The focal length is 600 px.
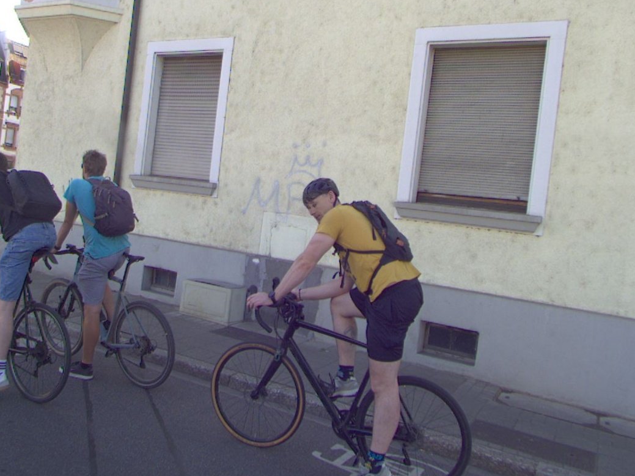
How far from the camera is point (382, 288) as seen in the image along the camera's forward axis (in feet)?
11.8

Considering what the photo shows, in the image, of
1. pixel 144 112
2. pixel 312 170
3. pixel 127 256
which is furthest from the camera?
pixel 144 112

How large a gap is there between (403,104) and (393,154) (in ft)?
1.85

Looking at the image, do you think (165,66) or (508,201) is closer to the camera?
(508,201)

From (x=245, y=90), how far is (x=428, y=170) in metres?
2.61

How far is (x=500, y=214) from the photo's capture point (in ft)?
20.9

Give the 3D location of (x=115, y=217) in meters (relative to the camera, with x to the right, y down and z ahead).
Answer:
(-1.65, -0.16, 4.78)

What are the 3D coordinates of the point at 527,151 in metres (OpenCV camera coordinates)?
(2.18, -0.87, 6.57)

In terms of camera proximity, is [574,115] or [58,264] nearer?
[58,264]

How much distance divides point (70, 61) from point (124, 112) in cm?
159

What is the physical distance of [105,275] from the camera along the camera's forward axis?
4882 mm

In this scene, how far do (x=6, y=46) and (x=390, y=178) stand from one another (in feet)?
229

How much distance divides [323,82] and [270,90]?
74 centimetres

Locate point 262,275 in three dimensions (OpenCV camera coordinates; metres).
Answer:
(-0.71, 0.46, 7.64)

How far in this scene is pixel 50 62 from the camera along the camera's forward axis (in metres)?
9.47

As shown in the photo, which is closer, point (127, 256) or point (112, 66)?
point (127, 256)

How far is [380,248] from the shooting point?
3.68 m

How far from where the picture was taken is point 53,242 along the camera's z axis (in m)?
4.25

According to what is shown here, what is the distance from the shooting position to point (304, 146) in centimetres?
750

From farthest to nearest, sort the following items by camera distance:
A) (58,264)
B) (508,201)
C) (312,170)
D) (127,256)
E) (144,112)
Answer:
(144,112)
(312,170)
(508,201)
(127,256)
(58,264)

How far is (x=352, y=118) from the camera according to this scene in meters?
7.22

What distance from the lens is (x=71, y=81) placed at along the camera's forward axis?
929 centimetres

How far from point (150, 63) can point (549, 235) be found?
5.78m
